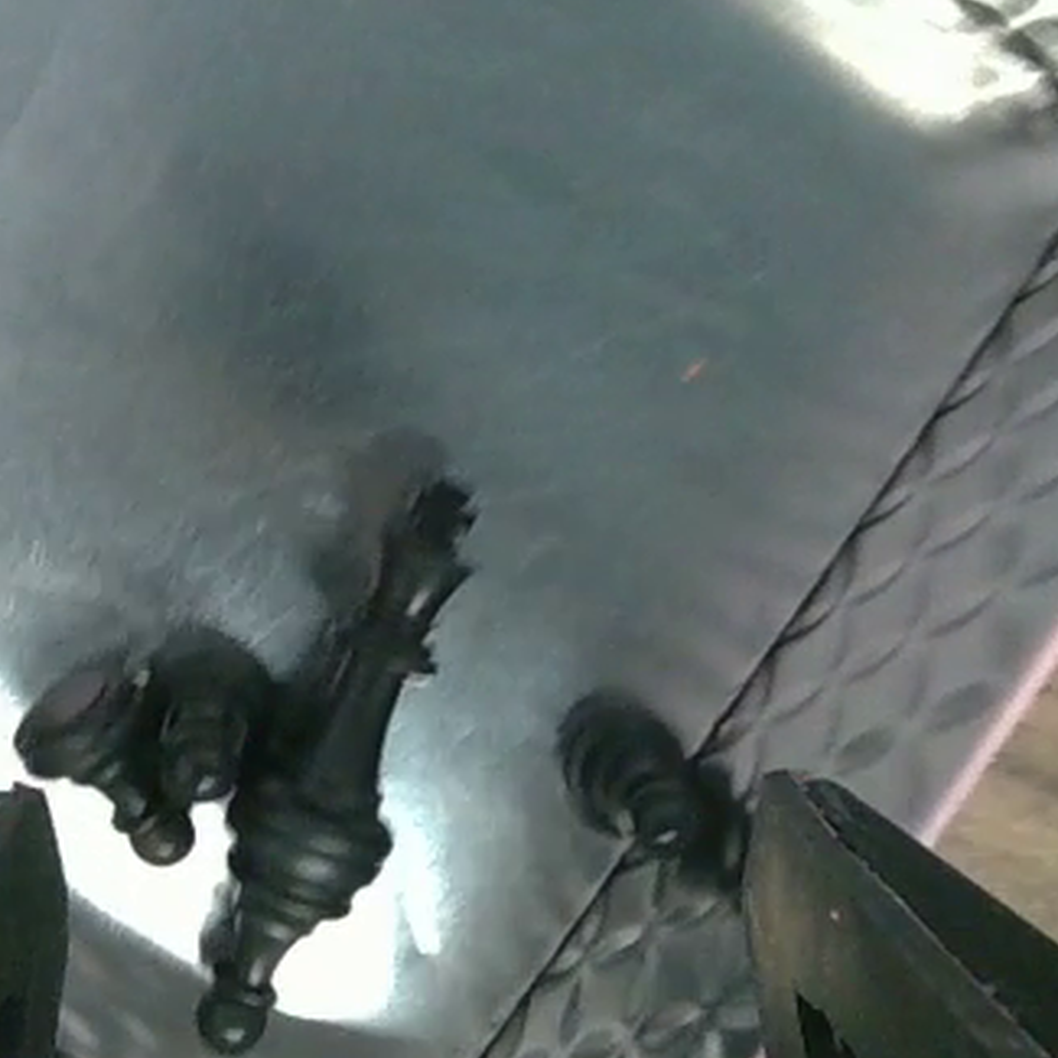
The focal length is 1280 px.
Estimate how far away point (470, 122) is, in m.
0.15
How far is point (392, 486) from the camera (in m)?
0.15
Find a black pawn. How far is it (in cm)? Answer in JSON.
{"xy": [86, 734], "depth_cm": 14.1}
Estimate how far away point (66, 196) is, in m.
0.15
